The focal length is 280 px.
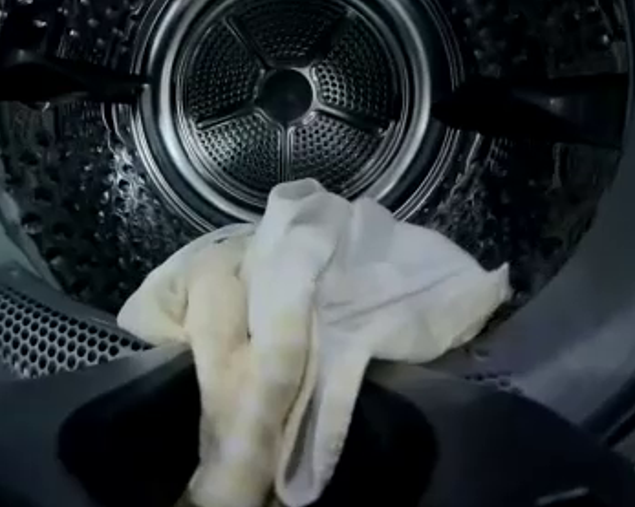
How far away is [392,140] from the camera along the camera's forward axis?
18.46 inches

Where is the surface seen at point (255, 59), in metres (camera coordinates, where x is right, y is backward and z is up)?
(-0.097, -0.405, 0.339)

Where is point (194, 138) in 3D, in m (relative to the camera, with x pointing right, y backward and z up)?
(-0.223, -0.450, 0.213)

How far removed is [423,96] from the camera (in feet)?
1.393

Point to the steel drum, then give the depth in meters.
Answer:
[286,88], 0.433 meters

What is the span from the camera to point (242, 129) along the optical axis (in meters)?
0.457

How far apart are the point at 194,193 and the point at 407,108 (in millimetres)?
414

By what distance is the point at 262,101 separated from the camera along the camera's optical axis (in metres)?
0.439

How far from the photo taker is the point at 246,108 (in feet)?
1.448

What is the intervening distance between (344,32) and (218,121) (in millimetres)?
279

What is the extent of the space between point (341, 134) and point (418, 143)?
13.4 centimetres

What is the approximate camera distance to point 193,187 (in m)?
0.472

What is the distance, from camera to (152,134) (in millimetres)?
407

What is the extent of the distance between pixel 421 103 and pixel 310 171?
229 millimetres

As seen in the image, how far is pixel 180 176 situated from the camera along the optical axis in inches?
17.98

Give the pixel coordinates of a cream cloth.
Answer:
(302,280)
